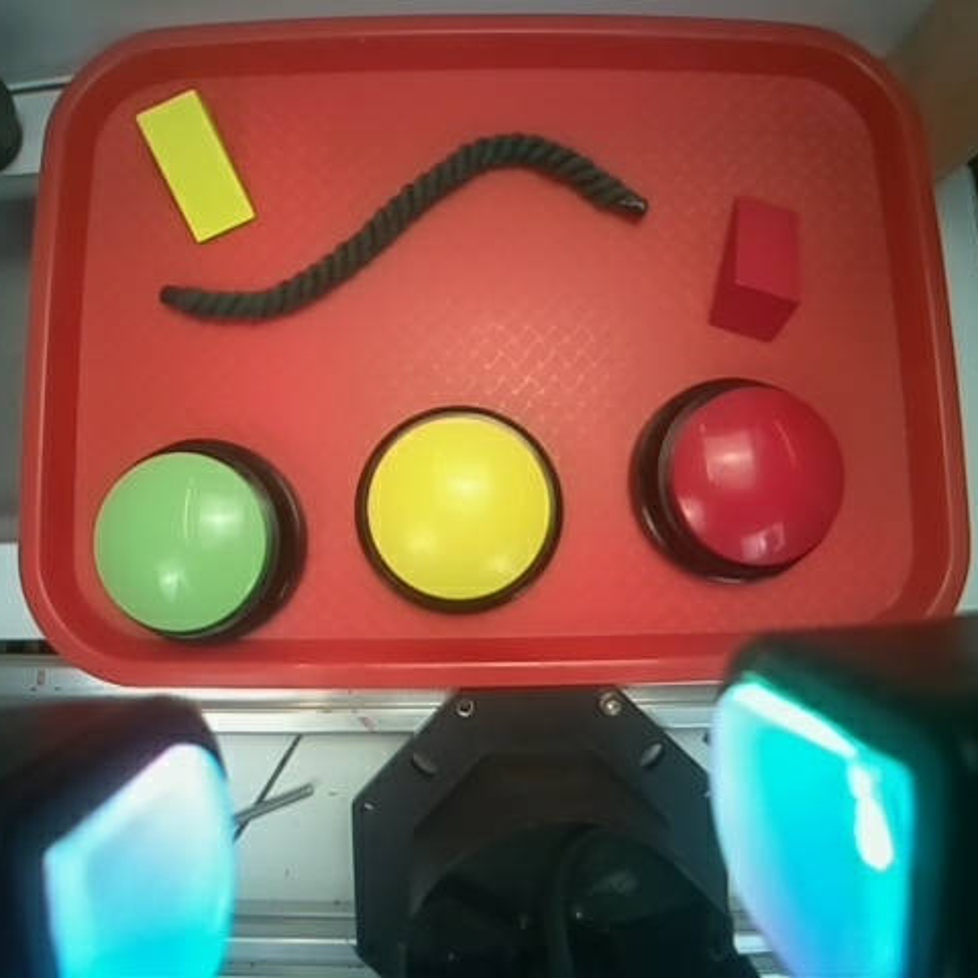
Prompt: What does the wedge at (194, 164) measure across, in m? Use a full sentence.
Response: The breadth of the wedge at (194, 164) is about 0.029 meters.

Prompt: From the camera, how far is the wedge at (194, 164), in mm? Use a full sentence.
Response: The wedge at (194, 164) is at a depth of 290 millimeters.

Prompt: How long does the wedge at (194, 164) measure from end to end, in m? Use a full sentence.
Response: At full length, the wedge at (194, 164) measures close to 0.064 meters.

